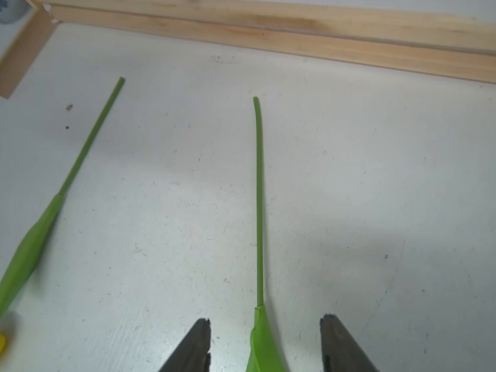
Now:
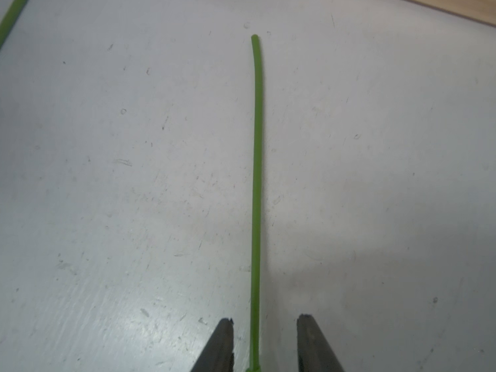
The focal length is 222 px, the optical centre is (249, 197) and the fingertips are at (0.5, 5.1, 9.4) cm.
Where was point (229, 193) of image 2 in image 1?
[242, 196]
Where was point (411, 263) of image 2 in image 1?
[367, 232]
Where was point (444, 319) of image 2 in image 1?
[394, 269]
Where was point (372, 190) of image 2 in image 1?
[337, 186]
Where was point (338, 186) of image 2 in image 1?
[314, 185]
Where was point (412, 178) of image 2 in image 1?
[364, 175]
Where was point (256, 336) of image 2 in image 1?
[261, 288]
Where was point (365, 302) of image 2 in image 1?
[336, 261]
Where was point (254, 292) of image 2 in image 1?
[259, 260]
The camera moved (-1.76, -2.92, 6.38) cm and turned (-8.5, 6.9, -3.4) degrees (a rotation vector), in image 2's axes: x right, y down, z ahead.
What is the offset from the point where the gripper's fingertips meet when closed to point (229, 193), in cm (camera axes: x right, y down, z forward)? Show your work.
In image 1: (242, 196)
Lens distortion: small
Without the rotation = (242, 196) rotated by (8.5, -6.9, 3.4) degrees = (216, 161)
Parallax in y = 161 − 193 = -32 px
Pixels from centre = 161 − 197 = -36 px
Depth = (focal length × move down − pixels from centre × move ahead) ÷ parallax = (222 × (-2.92) − (-36) × 6.38) ÷ (-32) = (-648.24 − (-229.68)) ÷ (-32) = -418.56 ÷ (-32) = 13.1 cm
Right of the camera = (x − centre x) × depth ÷ focal length = (229 − 249) × 13.1 ÷ 222 = -1.2 cm
Down from the camera = (y − centre y) × depth ÷ focal length = (193 − 197) × 13.1 ÷ 222 = -0.2 cm
From the fingertips = (right, down, depth) − fingertips = (-1.2, -0.2, 13.1) − (0.5, 5.1, 9.4) = (-1.7, -5.3, 3.7) cm
Would closing now pinch that exact spot? no
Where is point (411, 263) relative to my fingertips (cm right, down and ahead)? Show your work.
In image 1: (367, 232)
Lens distortion: small
Without the rotation = (367, 232) rotated by (8.5, -6.9, 3.4) degrees = (332, 203)
Parallax in x = 332 − 411 = -79 px
Pixels from centre = 332 − 249 = 83 px
Depth = (focal length × move right − pixels from centre × move ahead) ÷ parallax = (222 × (-1.76) − 83 × 6.38) ÷ (-79) = (-390.72 − 529.54) ÷ (-79) = -920.26 ÷ (-79) = 11.6 cm
Right of the camera ≈ 8.4 cm
Down from the camera ≈ 3.2 cm
From the fingertips = (right, down, depth) − fingertips = (8.4, 3.2, 11.6) − (0.5, 5.1, 9.4) = (7.9, -1.9, 2.2) cm
Would closing now pinch that exact spot? no
